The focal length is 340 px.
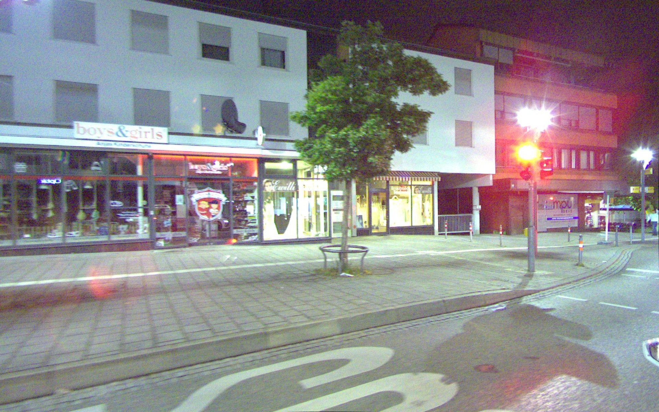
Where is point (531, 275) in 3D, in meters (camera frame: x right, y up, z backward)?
(4.79, -1.54, -8.10)

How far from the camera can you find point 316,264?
8.56 m

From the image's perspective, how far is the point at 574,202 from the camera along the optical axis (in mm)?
25870

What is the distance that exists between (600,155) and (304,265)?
30.5 meters

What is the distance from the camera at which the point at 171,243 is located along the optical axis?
434 inches

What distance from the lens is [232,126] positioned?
12065 mm

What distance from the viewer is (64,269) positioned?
7.33 meters

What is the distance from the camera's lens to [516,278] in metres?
7.70

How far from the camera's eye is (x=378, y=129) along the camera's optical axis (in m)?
6.86

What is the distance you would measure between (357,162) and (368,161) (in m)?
0.23

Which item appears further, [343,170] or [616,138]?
[616,138]

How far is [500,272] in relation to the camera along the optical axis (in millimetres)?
8264

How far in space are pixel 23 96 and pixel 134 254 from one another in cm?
790

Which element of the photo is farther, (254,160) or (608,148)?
(608,148)

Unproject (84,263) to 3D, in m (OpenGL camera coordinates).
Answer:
(-5.86, -1.25, -8.00)

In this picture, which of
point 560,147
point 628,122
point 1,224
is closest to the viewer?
point 1,224

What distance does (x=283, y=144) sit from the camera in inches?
466

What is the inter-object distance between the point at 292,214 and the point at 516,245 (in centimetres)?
956

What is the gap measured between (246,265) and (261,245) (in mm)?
3030

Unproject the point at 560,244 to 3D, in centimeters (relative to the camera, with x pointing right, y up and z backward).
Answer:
(1046, -160, -1546)

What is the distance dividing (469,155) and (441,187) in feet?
16.9

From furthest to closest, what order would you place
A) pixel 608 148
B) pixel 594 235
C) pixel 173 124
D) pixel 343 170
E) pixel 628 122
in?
pixel 628 122 > pixel 608 148 > pixel 594 235 > pixel 173 124 > pixel 343 170
